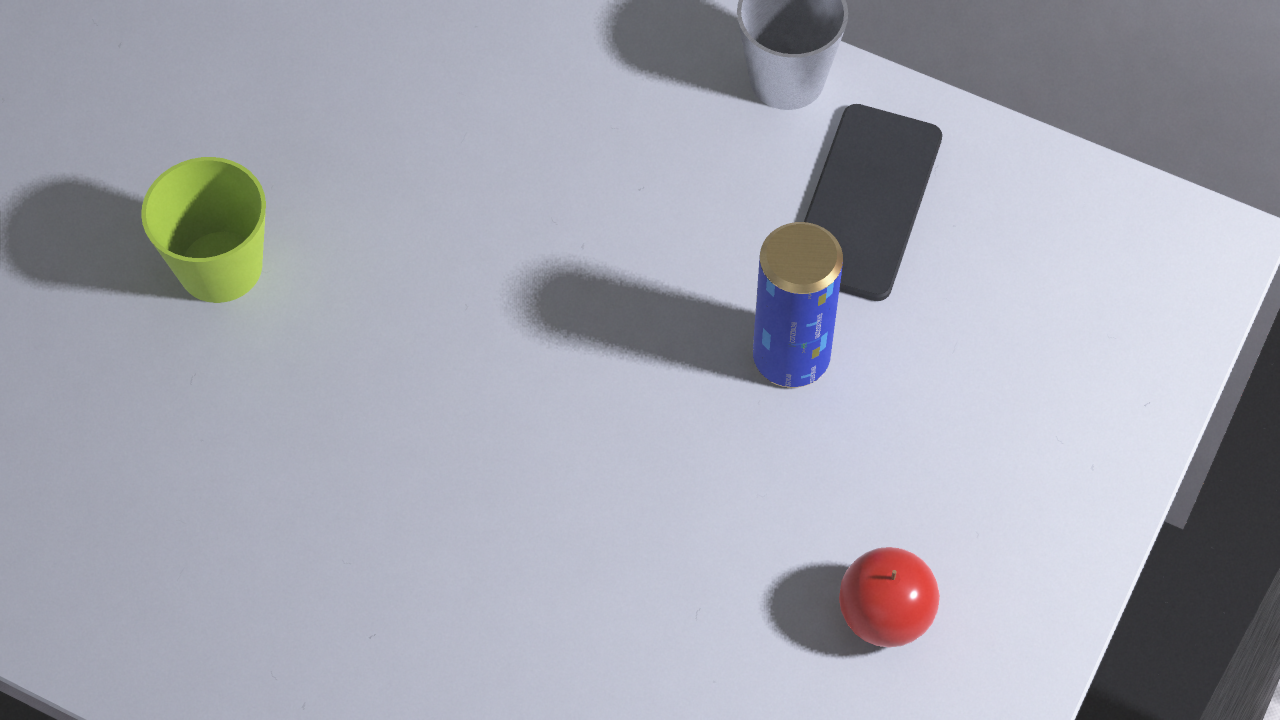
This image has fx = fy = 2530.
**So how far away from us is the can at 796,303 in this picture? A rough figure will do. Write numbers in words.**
One hundred sixty-one centimetres.

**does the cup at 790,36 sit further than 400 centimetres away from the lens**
No.

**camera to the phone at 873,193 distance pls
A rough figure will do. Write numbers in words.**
One hundred seventy-seven centimetres.

